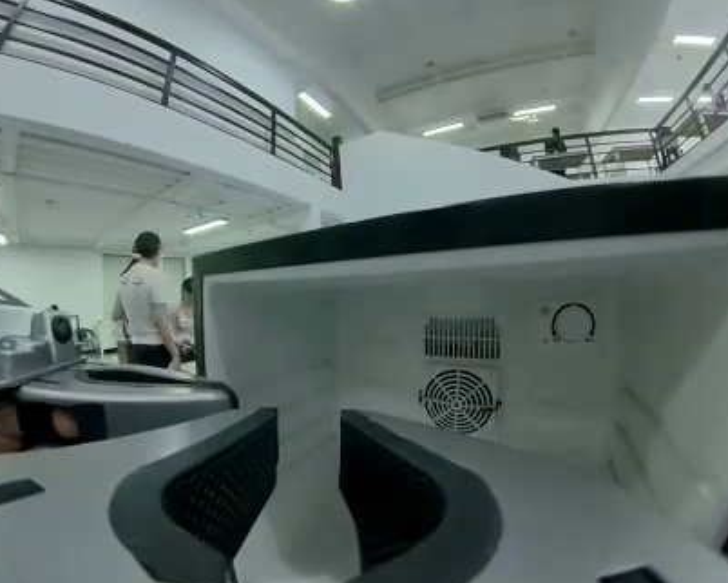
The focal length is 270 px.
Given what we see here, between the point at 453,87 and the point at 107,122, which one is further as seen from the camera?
the point at 453,87

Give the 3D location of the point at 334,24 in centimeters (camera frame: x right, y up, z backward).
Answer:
(-28.7, 453.8, -349.9)

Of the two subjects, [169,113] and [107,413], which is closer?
[107,413]

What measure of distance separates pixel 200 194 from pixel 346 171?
236.3 centimetres

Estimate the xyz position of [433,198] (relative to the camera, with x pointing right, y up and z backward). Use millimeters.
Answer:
(988, 1272, -3704)

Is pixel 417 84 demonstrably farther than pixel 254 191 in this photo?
Yes

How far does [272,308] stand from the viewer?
29.1cm

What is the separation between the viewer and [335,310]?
15.47 inches

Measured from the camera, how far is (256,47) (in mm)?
2922

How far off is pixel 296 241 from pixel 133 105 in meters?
2.494

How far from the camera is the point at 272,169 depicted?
9.421 ft

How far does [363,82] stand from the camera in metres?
5.238

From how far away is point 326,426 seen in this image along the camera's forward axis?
0.378 metres

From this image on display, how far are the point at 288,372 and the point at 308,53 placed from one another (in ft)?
17.283

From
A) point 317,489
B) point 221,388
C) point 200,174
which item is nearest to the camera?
point 221,388

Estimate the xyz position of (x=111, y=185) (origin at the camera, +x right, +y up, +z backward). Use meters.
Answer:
(-2.998, 1.291, -2.296)

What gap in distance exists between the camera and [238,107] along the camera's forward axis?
262.4cm

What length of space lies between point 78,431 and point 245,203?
447.4 centimetres

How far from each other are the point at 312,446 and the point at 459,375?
218 mm

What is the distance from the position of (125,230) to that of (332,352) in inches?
218.66

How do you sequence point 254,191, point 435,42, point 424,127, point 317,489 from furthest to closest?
1. point 424,127
2. point 435,42
3. point 254,191
4. point 317,489

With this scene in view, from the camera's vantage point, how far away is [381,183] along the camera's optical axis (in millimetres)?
4024

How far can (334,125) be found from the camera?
5.461 metres
